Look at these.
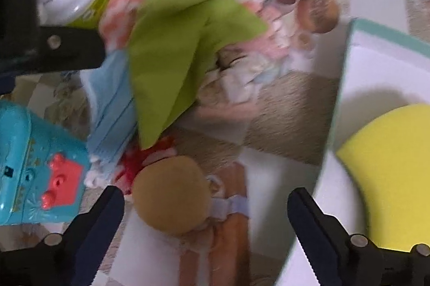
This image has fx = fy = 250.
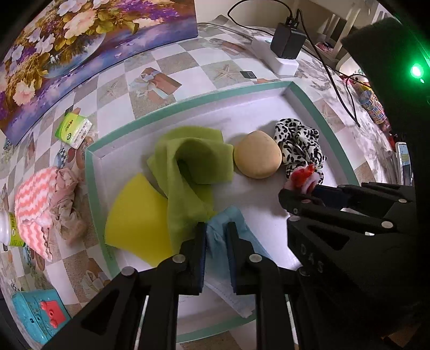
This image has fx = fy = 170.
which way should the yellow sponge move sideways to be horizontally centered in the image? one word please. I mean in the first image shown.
Left
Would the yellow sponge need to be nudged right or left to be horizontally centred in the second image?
Right
